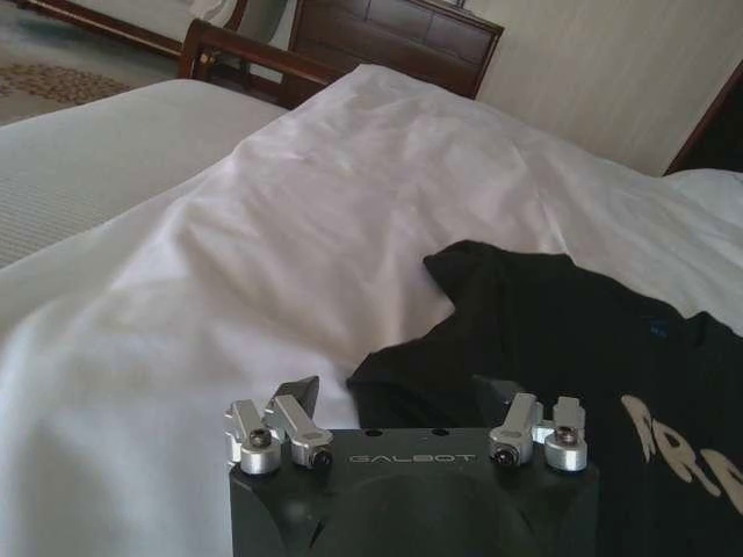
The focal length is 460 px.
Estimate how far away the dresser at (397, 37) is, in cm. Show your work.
True span ≈ 115.3 cm
Opposite edges: (294, 17), (491, 56)
Span in the image = √((491 − 294)² + (56 − 17)²) = 201 px
Distance = focal length × true span ÷ span in the image = 460 × 115.3 ÷ 201 = 263.9 cm
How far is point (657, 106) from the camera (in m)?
3.09
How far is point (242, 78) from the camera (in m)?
3.19
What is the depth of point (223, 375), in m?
0.23
